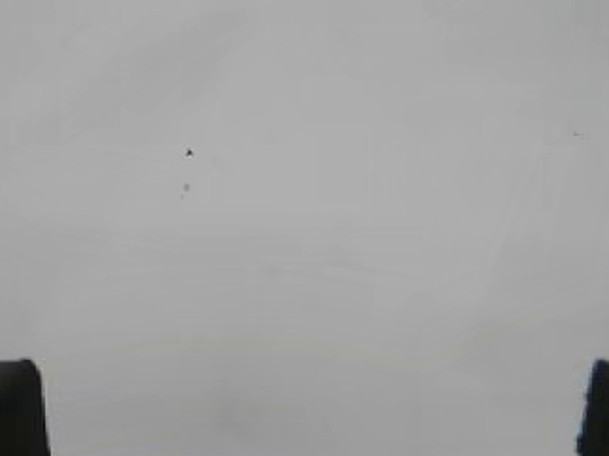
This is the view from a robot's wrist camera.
### Estimate the real-world distance between the point at <396, 40> and the point at <413, 421>. In centimeters, please. Digits only.
19.6

### From where this photo was taken, how far away is the point at <498, 253> in centimeters? Digits only.
40.0

### So how far is the point at <498, 253> from the point at <161, 259> in centimeters? Digits only.
14.0

